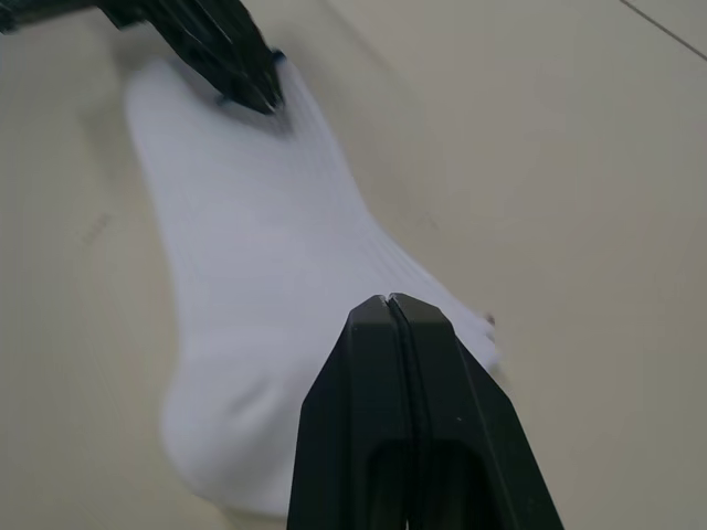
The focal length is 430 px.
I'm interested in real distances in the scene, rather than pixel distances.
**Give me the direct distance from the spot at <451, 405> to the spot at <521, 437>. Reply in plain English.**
Best guess: 1.1 cm.

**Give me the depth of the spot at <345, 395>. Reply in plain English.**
Estimated at 6.4 cm.

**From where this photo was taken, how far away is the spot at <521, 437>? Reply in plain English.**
Somewhere near 6.1 cm.

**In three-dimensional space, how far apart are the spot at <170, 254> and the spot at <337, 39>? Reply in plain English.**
Roughly 14.9 cm.

